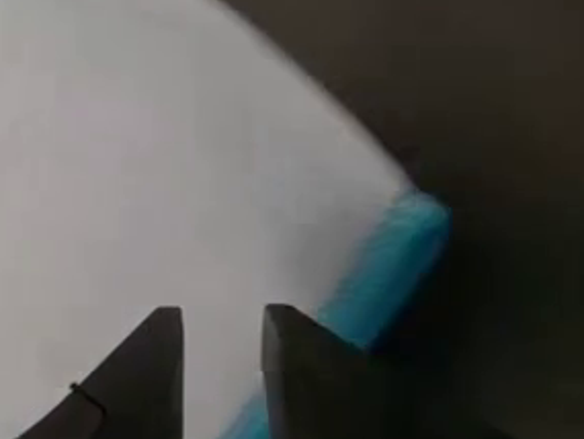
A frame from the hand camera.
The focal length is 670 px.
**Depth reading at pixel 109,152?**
5.5 inches

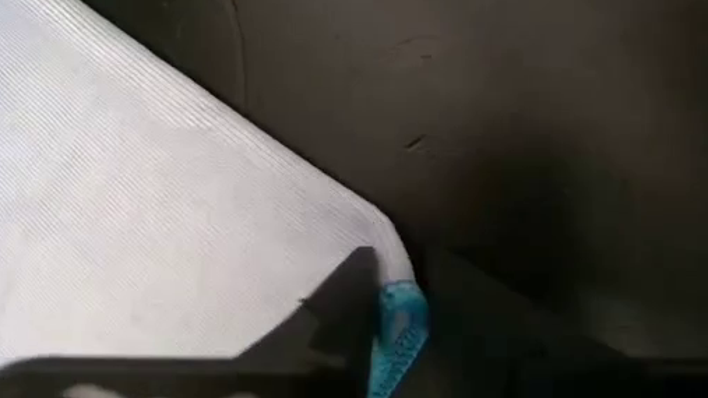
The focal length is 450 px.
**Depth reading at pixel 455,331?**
3.1 inches

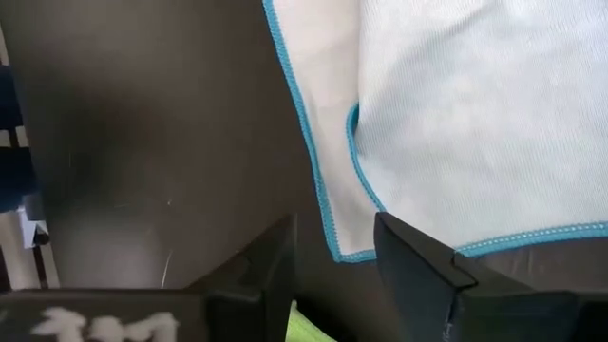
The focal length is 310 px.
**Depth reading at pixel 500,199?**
5.9 inches

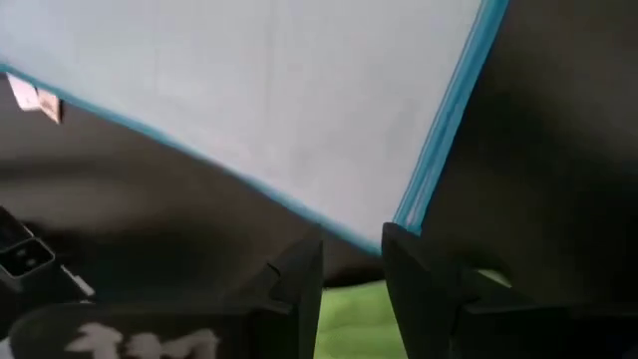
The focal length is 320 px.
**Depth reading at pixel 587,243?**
6.1 inches

